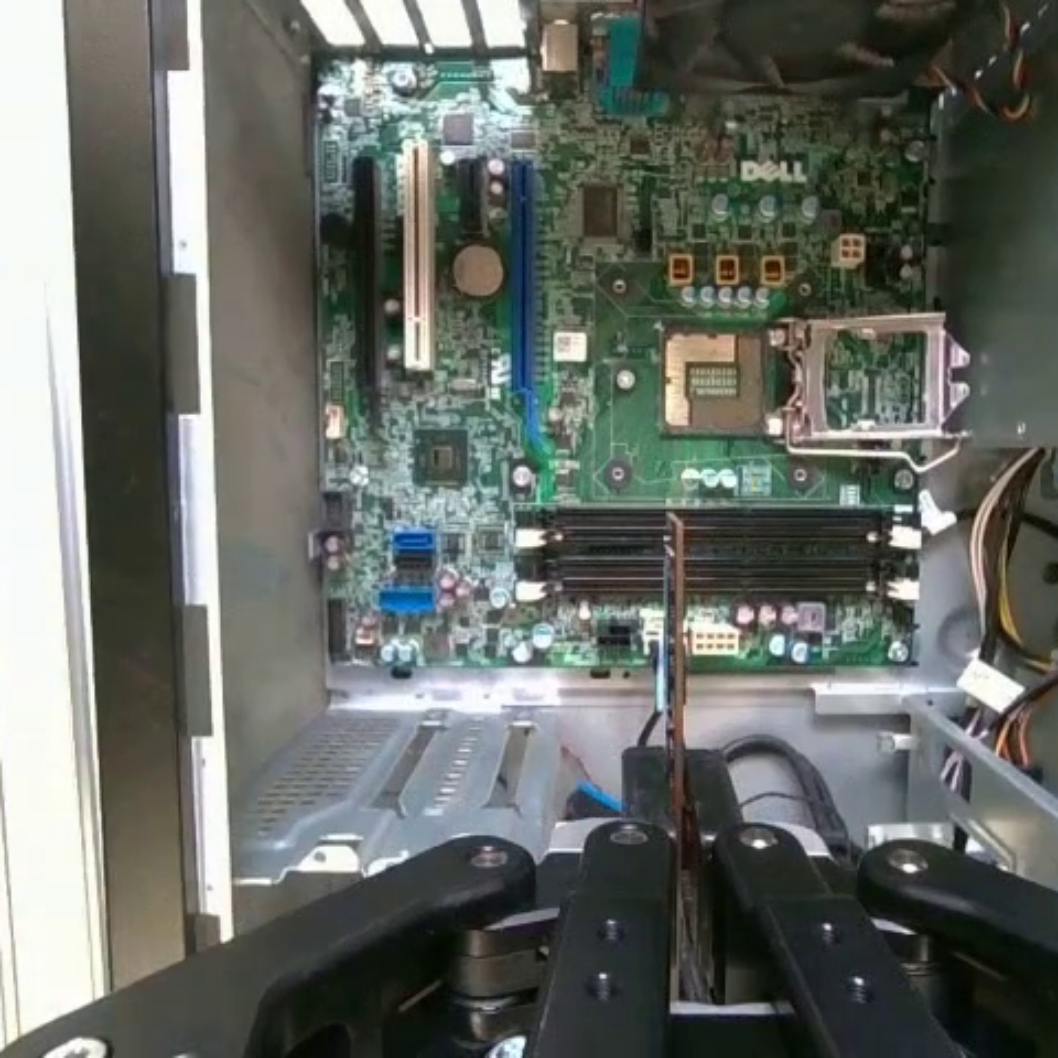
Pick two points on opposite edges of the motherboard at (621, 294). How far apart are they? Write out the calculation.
Actual size ≈ 23.9 cm
Edge pixels: (619, 668), (623, 48)
Size in pixels = √((623 − 619)² + (668 − 48)²) = 620 px
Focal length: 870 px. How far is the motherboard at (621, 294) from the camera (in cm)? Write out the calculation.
Depth = focal length × actual size ÷ size in pixels = 870 × 23.9 ÷ 620 = 33.5 cm
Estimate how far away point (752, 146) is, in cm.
34.8
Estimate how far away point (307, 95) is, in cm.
34.1
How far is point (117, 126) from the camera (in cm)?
19.4
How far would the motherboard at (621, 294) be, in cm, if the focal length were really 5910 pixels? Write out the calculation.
Depth = focal length × actual size ÷ size in pixels = 5910 × 23.9 ÷ 620 = 227.8 cm
